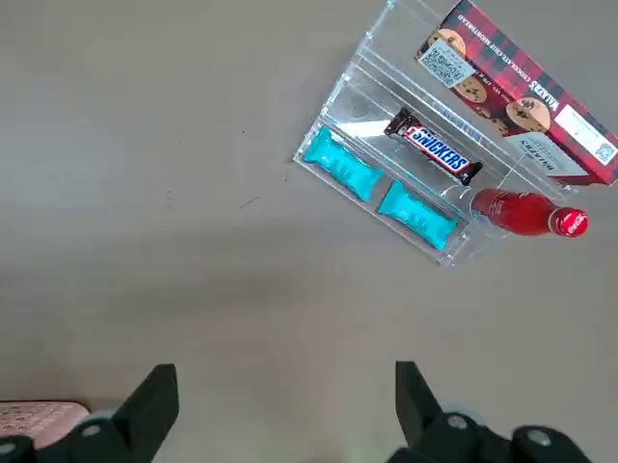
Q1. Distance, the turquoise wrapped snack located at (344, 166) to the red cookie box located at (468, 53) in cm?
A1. 24.4 cm.

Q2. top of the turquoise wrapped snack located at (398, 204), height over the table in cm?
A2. 4.4 cm.

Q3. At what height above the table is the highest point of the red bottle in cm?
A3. 26.4 cm.

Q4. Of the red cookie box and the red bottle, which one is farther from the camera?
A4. The red bottle.

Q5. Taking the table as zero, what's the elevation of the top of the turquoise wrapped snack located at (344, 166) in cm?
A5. 4.3 cm.

